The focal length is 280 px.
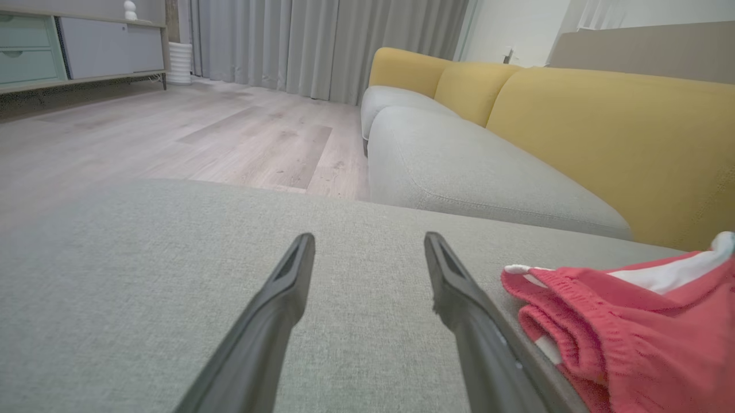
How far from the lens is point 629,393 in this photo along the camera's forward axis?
14.5 cm

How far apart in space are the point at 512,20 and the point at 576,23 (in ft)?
2.32

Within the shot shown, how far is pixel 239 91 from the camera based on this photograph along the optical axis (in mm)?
2837

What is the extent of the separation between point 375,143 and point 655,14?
1.45m

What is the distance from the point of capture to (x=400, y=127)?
101.2 centimetres

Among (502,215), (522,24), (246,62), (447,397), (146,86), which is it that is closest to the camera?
(447,397)

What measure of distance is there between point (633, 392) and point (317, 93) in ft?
11.95

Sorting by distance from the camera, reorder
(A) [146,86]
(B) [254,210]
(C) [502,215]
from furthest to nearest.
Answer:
(A) [146,86] > (C) [502,215] > (B) [254,210]

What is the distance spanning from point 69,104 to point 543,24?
2.88 metres

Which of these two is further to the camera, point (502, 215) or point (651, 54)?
point (651, 54)

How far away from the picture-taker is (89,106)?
5.292 ft

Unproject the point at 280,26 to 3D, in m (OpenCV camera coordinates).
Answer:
(-0.947, -2.109, 3.020)

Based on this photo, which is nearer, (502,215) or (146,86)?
(502,215)

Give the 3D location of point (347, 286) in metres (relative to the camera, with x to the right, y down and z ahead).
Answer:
(-0.016, 0.053, 0.221)

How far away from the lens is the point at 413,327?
7.72 inches

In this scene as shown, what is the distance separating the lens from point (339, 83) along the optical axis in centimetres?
332.1

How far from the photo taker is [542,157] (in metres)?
1.03

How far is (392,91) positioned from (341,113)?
0.87 meters

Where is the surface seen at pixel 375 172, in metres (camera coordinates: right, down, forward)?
(0.029, -0.158, 0.958)

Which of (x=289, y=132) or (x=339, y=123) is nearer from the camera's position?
(x=289, y=132)

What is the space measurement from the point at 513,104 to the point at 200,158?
1472 mm

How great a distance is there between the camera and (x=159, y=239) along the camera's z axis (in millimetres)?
238

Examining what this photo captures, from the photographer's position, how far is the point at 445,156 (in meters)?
0.71
